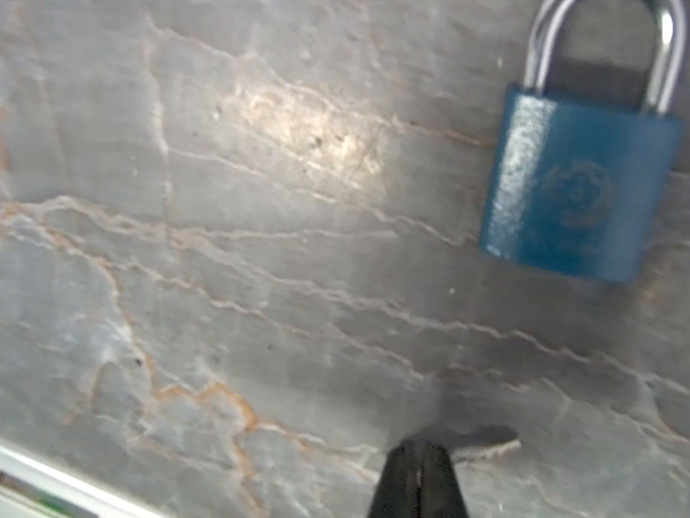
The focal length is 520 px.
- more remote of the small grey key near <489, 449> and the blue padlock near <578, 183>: The small grey key
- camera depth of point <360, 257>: 10 cm
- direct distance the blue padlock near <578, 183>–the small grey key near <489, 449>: 6 cm
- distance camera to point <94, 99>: 10 cm
